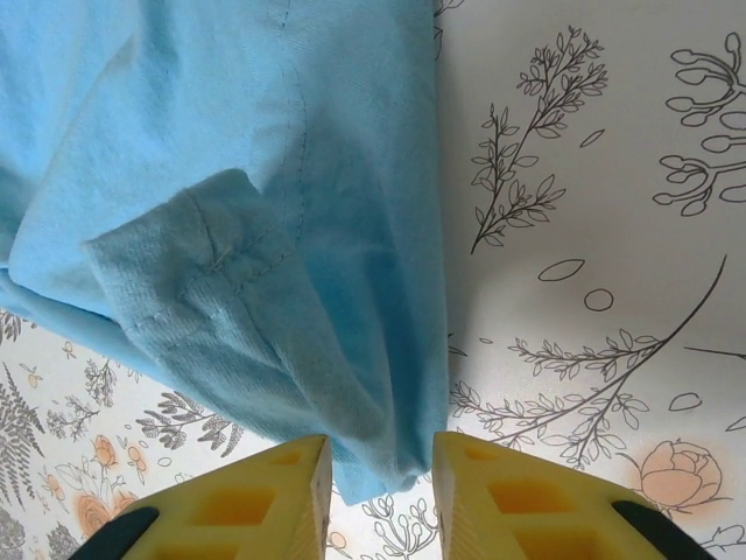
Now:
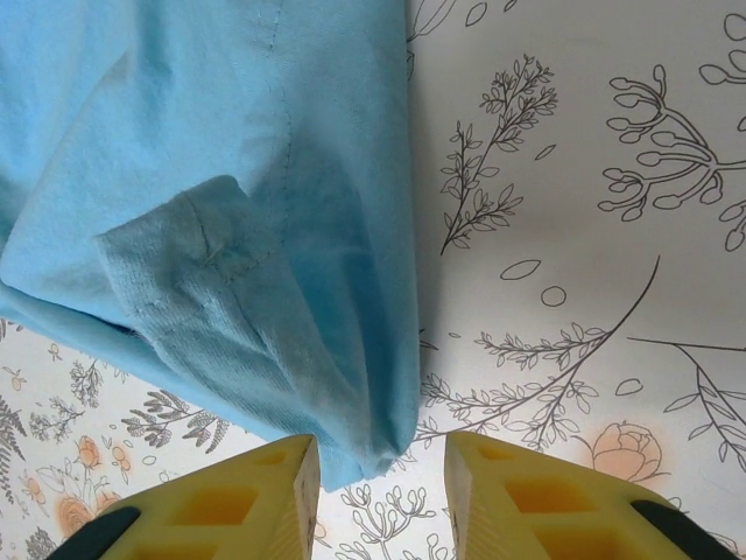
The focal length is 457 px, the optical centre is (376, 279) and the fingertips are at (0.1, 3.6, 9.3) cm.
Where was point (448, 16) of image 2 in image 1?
out of view
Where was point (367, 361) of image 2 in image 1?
[391, 371]
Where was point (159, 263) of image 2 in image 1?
[159, 270]
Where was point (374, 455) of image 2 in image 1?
[399, 473]
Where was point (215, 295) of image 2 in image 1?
[222, 305]
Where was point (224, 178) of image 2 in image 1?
[233, 172]
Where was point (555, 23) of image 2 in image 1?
out of view
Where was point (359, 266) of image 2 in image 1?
[382, 266]
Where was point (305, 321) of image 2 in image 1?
[324, 331]
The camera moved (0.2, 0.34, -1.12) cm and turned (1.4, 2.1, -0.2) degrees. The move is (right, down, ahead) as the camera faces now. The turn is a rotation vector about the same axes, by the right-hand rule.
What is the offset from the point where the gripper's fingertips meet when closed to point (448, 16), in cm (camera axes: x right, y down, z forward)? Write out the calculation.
Same point in image 1: out of view, so can't triangulate
Depth ≈ 12.0 cm
Right of the camera = (x - centre x) · depth / focal length = (448 - 376) · 12.0 / 457 = 1.9 cm
Down from the camera = (y - centre y) · depth / focal length = (16 - 279) · 12.0 / 457 = -6.9 cm
From the fingertips = (right, down, depth) - fingertips = (1.9, -6.9, 12.0) - (0.1, 3.6, 9.3) = (1.8, -10.5, 2.7) cm
Would closing now pinch that exact spot? no
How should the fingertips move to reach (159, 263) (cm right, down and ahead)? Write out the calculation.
Same point in image 1: (159, 270)
Lens distortion: small
Corrected for the turn = (159, 270) rotated by (-1.4, -2.1, 0.2) degrees = (138, 280)
Disparity in x = 138 - 159 = -21 px
Pixels from centre = 138 - 376 = -238 px
Depth = (focal length · move right - pixels from centre · move ahead) / disparity = (457 · 0.2 - (-238) · (-1.12)) / (-21) = (91.4 - 266.56) / (-21) = -175.16 / (-21) = 8.3 cm
Right of the camera = (x - centre x) · depth / focal length = (159 - 376) · 8.3 / 457 = -3.9 cm
Down from the camera = (y - centre y) · depth / focal length = (263 - 279) · 8.3 / 457 = -0.3 cm
From the fingertips = (right, down, depth) - fingertips = (-3.9, -0.3, 8.3) - (0.1, 3.6, 9.3) = (-4.0, -3.9, -1.0) cm
Would closing now pinch that exact spot? no
